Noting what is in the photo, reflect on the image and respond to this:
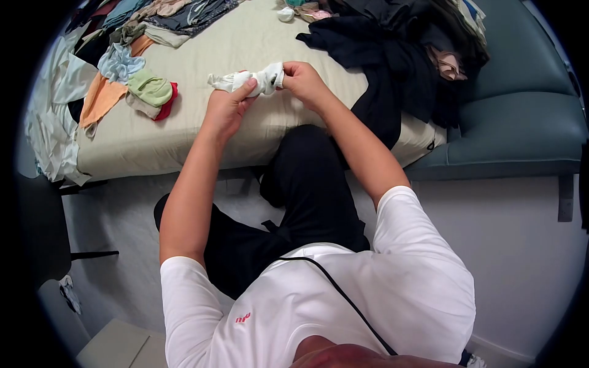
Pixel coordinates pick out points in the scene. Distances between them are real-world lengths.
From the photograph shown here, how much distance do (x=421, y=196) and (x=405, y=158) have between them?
41.0 centimetres

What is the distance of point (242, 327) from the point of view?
18.4 centimetres

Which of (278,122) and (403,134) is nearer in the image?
(278,122)

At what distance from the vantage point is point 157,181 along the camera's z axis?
26.91 inches

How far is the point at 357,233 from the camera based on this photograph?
19.59 inches

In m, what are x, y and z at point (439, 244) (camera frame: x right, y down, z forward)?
(0.187, 0.084, 0.209)

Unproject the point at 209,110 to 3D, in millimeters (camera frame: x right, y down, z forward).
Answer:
(-184, -142, 305)

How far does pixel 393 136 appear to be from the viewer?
0.51 metres

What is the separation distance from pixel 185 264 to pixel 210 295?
66mm

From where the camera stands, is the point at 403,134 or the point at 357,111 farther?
the point at 403,134

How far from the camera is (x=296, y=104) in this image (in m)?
0.43

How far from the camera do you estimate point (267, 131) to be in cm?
43.6

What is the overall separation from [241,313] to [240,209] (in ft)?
2.24

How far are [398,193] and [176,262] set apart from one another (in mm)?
412

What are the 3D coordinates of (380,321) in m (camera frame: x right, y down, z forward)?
(0.082, 0.152, 0.158)

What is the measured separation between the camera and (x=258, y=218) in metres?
0.87

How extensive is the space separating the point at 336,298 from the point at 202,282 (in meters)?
0.21

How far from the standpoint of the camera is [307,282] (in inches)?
10.30

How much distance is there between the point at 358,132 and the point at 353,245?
305 mm

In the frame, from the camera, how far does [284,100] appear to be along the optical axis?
0.42m
